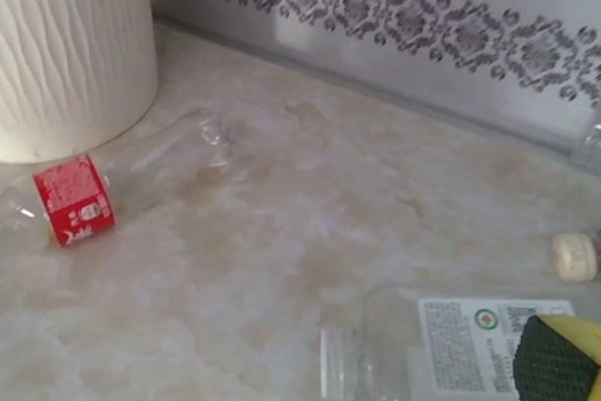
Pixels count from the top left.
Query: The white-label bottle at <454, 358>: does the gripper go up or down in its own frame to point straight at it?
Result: down
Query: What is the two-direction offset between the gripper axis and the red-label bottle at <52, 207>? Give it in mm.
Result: left by 128, then down by 163
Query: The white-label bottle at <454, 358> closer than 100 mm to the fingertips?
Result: no
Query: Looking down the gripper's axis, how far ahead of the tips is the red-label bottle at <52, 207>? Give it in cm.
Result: 28.4
